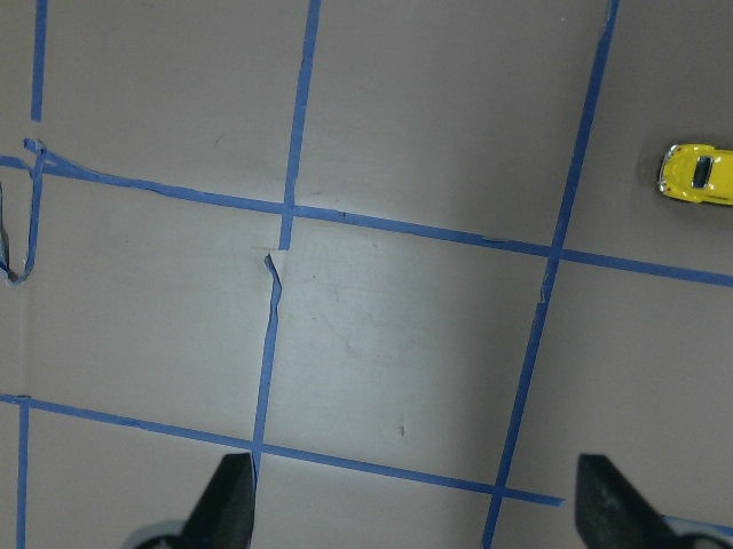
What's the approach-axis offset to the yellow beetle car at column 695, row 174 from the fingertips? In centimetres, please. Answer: 27.6 centimetres
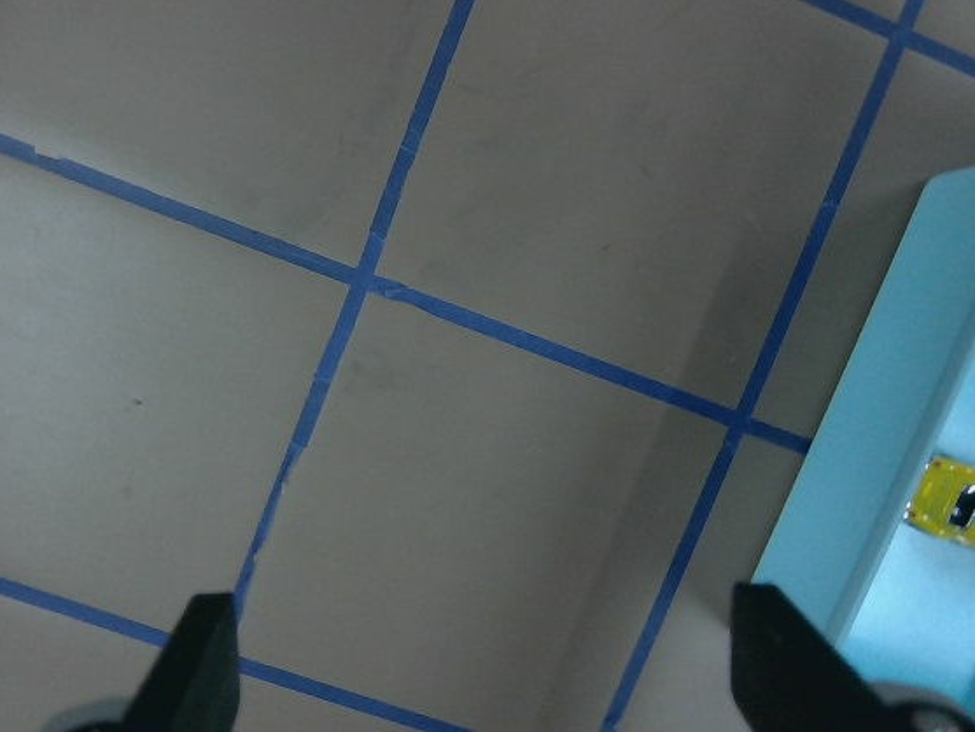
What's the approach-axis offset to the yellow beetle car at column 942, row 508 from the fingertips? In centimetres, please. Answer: 30.2 centimetres
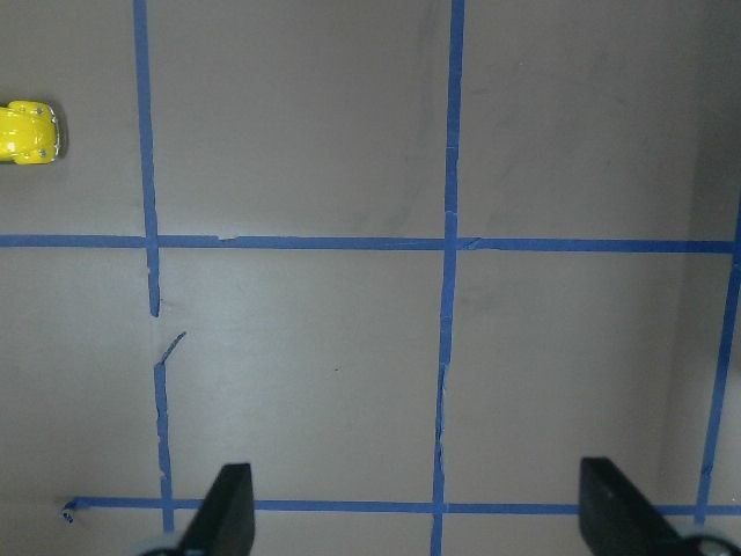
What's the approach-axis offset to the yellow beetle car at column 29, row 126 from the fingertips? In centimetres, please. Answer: 26.1 centimetres
